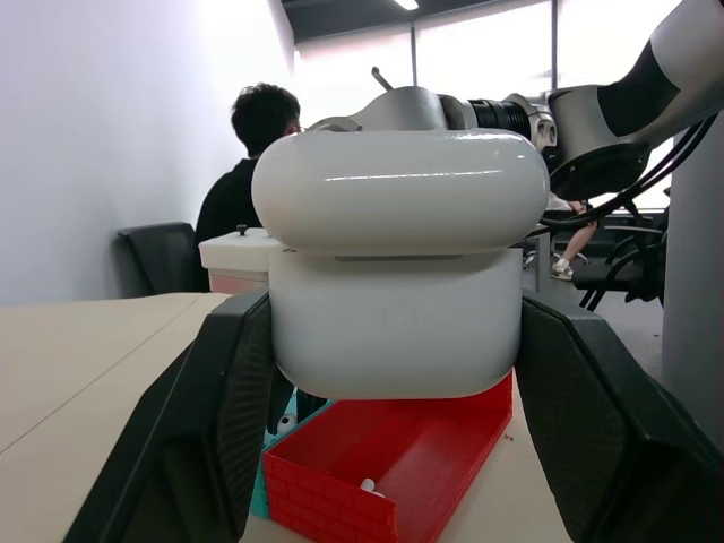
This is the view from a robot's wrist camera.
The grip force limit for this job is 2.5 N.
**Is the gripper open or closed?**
The gripper is open, with its fingers spread apart around a white object.

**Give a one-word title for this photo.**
Robotics

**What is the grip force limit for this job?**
The grip force limit is 2.5 N.

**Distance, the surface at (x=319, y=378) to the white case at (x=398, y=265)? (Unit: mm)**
The surface at (x=319, y=378) and the white case at (x=398, y=265) sit about 27 mm from each other.

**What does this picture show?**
A glossy white rounded object is between two black gripper fingers above a red open box on a table, with a robot arm and a person in dark clothing in the background.

